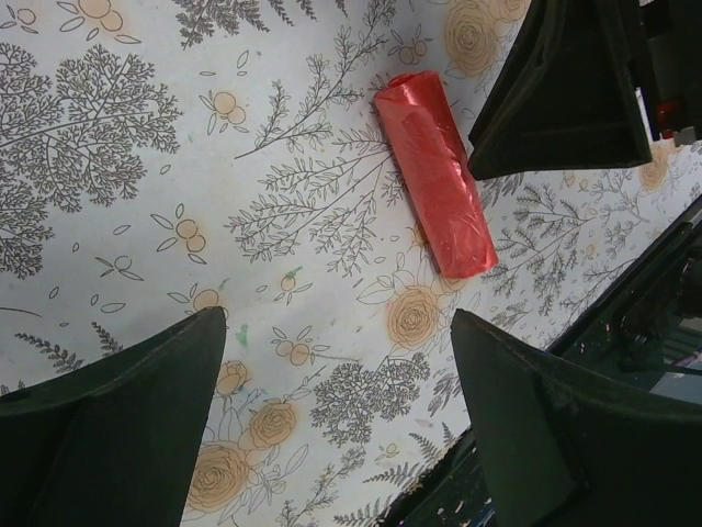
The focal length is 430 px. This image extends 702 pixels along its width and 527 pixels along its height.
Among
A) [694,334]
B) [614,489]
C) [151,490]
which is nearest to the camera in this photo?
[614,489]

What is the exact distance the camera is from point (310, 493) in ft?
0.864

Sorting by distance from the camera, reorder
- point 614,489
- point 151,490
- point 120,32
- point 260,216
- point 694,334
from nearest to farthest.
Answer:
1. point 614,489
2. point 151,490
3. point 120,32
4. point 260,216
5. point 694,334

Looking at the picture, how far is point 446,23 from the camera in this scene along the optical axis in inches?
9.58

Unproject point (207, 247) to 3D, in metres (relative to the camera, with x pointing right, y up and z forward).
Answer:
(-0.065, 0.010, 0.208)

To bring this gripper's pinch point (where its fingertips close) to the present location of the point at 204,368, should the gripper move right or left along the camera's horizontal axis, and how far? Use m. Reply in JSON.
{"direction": "left", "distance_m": 0.040}

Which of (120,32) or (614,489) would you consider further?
(120,32)

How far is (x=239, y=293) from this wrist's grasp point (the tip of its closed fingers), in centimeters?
8.7

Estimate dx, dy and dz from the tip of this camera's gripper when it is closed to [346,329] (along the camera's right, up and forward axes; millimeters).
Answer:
(4, -18, 103)

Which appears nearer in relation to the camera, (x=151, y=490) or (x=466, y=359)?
(x=151, y=490)

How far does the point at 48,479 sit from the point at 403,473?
0.272 m

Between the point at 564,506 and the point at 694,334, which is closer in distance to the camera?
the point at 564,506

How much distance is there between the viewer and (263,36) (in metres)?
0.201

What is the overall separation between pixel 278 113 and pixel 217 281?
0.288 ft

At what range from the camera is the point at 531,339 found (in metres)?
0.330

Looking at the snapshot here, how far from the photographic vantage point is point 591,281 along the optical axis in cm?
35.0

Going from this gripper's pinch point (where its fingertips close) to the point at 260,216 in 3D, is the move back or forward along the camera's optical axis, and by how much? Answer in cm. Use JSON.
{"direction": "forward", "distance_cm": 6.7}

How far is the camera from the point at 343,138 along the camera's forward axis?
0.751 ft

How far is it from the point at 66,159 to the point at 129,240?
0.134 feet

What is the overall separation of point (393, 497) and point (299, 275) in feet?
0.582

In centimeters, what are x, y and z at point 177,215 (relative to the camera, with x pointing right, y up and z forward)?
(-7.7, 2.4, 19.9)

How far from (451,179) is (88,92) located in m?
0.175

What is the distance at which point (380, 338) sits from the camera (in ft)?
0.867

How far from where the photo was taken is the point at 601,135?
17.9cm

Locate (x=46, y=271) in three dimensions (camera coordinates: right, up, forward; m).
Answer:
(-0.125, -0.002, 0.180)

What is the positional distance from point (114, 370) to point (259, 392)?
0.504 ft

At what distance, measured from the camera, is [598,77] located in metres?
0.161
